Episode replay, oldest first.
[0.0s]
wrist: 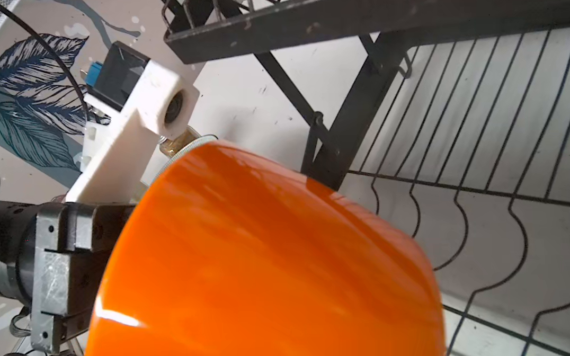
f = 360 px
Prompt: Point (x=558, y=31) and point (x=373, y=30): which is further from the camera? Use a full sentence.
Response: Of point (x=558, y=31) and point (x=373, y=30), the one sitting further away is point (x=558, y=31).

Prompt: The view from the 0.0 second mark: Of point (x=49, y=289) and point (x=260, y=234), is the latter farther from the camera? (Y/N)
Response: N

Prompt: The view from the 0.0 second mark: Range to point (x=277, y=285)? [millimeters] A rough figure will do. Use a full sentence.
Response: The depth of point (x=277, y=285) is 73 mm.

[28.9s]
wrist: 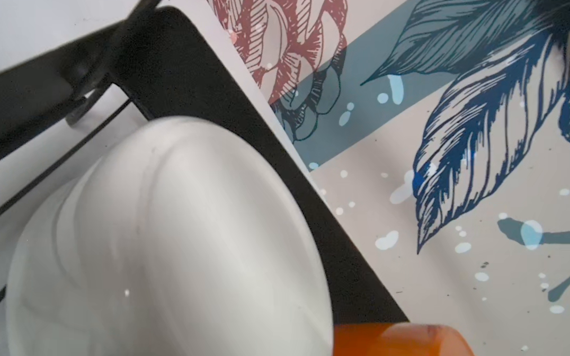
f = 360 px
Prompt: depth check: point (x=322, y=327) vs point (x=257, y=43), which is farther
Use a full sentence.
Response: Between point (x=322, y=327) and point (x=257, y=43), the one lying at greater depth is point (x=257, y=43).

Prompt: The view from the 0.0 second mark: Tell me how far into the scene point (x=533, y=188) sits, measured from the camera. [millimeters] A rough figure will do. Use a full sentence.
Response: As far as I can tell, point (x=533, y=188) is 290 mm from the camera.

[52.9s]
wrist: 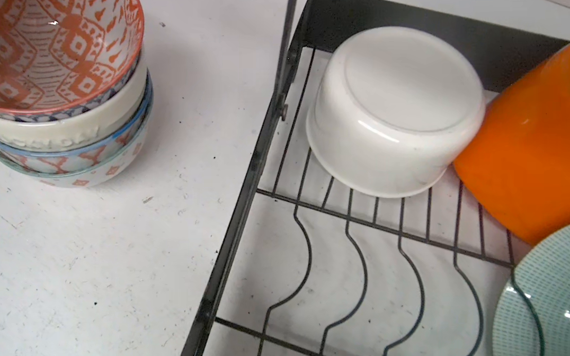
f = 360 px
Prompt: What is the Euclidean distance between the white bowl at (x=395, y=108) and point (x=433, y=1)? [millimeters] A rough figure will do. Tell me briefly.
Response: Straight-line distance, the white bowl at (x=395, y=108) to point (x=433, y=1): 254 mm.

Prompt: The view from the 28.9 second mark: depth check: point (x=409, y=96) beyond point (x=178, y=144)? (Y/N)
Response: Y

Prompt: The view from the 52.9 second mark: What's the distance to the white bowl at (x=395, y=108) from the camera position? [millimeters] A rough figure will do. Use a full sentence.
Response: The photo places the white bowl at (x=395, y=108) at a depth of 240 mm.

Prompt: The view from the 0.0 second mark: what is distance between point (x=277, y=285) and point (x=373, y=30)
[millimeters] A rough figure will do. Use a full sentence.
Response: Point (x=277, y=285) and point (x=373, y=30) are 94 mm apart.

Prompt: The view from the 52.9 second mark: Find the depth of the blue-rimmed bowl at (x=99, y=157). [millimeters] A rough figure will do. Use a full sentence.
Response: The blue-rimmed bowl at (x=99, y=157) is at a depth of 205 mm.

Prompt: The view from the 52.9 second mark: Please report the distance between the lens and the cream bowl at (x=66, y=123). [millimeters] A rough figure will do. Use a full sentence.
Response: The cream bowl at (x=66, y=123) has a depth from the camera of 176 mm.

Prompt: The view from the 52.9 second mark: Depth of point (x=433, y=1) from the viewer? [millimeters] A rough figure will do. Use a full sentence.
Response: Point (x=433, y=1) is at a depth of 436 mm.

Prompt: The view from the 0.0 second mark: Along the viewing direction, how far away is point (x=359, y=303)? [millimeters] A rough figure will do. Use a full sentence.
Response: Point (x=359, y=303) lies at roughly 77 mm from the camera.

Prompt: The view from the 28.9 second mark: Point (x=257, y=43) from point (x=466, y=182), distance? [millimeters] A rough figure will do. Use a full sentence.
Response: A straight line from point (x=257, y=43) to point (x=466, y=182) would be 260 mm long.

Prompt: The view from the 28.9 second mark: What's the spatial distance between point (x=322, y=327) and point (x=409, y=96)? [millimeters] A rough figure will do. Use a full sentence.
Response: The Euclidean distance from point (x=322, y=327) to point (x=409, y=96) measures 319 mm.

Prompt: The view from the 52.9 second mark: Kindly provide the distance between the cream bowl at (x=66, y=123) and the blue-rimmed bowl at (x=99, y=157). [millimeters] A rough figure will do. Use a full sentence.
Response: The distance from the cream bowl at (x=66, y=123) to the blue-rimmed bowl at (x=99, y=157) is 33 mm.

